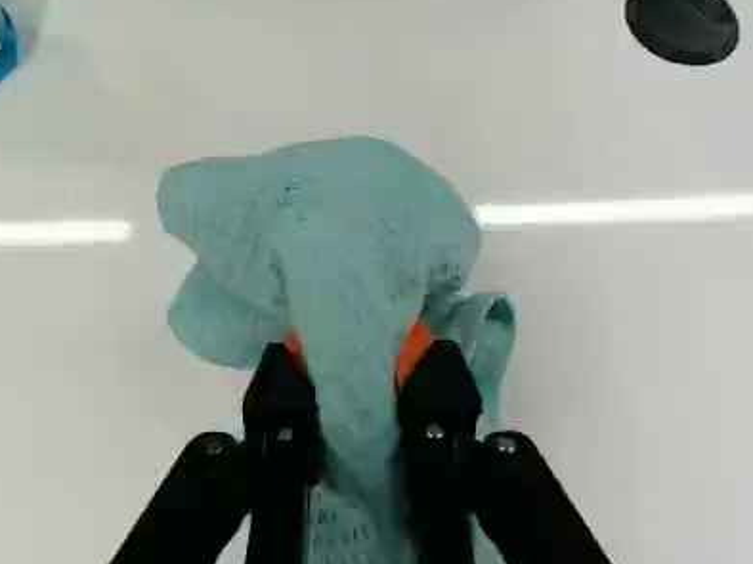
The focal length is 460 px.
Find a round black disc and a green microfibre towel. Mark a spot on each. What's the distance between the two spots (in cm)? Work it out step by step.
Round black disc: pixel (679, 18), depth ≈ 35.6 cm
Green microfibre towel: pixel (335, 243), depth ≈ 11.9 cm
Gap in the image plane ≈ 31.8 cm
Depth gap = 35.6 − 11.9 = 23.7 cm
Distance = √(gap in the image plane² + depth gap²) = √(31.8² + 23.7²) = 39.7 cm
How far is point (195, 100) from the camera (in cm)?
33.6
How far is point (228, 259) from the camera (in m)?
0.136
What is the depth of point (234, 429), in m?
0.264
